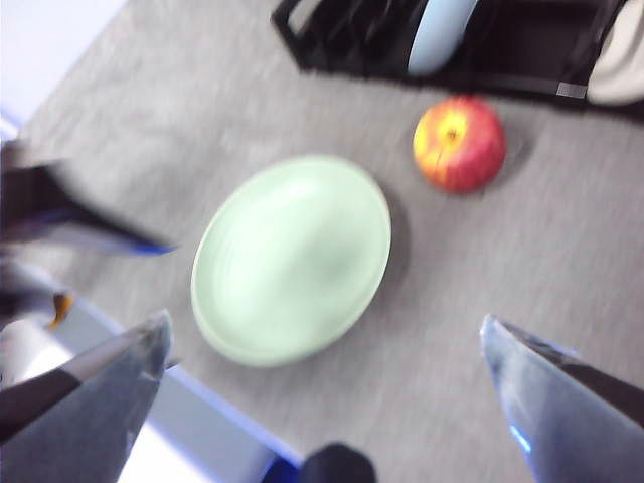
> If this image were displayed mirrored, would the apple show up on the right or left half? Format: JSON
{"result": "left"}
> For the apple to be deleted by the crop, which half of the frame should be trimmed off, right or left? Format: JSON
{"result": "right"}
